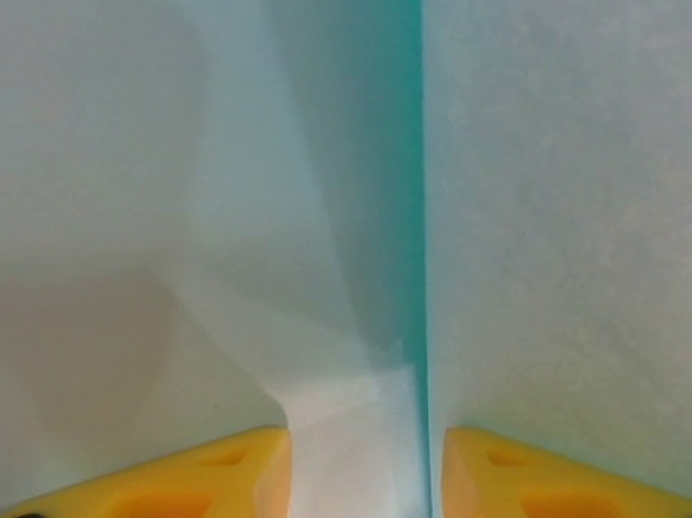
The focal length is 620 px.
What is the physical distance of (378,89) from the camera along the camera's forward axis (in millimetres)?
75

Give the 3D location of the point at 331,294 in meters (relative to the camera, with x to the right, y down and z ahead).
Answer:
(-0.002, 0.005, 0.083)

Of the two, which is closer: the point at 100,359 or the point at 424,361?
the point at 100,359

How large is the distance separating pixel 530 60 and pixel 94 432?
0.200ft

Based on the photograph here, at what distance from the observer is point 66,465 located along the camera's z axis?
0.224 ft

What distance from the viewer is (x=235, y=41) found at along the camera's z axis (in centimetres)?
6.2

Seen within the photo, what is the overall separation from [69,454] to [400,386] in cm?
5.0

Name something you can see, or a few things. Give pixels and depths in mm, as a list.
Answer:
- paper (619, 131): 57 mm

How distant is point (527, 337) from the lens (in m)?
0.074

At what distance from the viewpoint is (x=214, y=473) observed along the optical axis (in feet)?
0.245

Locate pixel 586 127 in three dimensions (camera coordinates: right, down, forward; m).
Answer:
(0.023, -0.013, 0.059)

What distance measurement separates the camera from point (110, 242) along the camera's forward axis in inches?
2.44

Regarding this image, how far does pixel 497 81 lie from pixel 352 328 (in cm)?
4.0

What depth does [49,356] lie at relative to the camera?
0.062 meters

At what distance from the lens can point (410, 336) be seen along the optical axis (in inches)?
3.77

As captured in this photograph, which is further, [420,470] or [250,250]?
[420,470]

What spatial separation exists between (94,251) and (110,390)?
0.016 metres

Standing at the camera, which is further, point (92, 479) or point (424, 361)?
point (424, 361)
